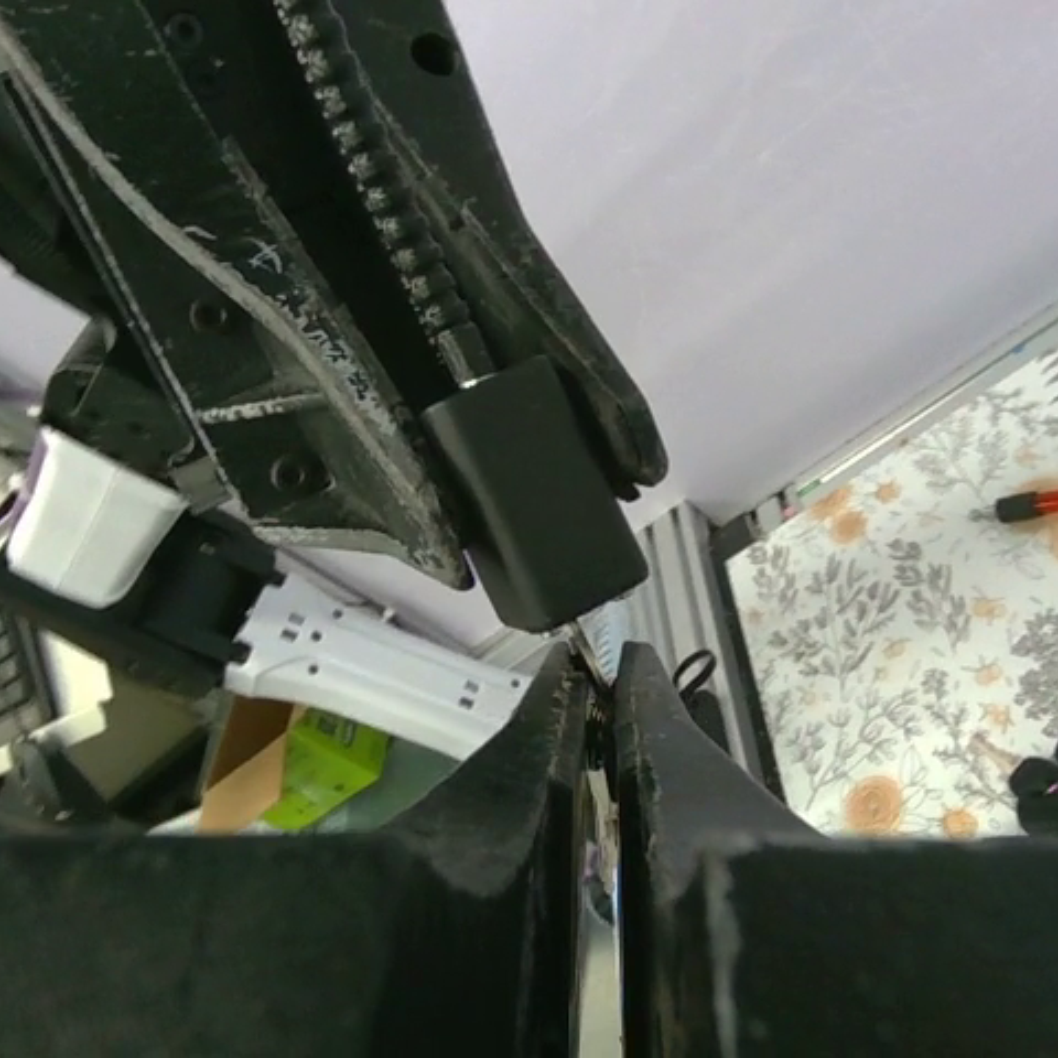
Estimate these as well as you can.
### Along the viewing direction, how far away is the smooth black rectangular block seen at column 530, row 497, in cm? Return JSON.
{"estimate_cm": 11.7}

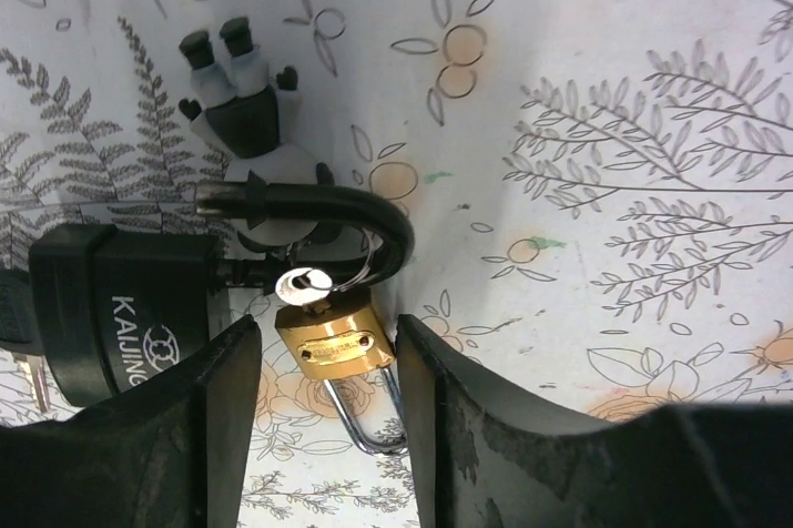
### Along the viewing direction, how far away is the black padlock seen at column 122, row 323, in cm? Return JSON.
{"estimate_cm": 13.1}

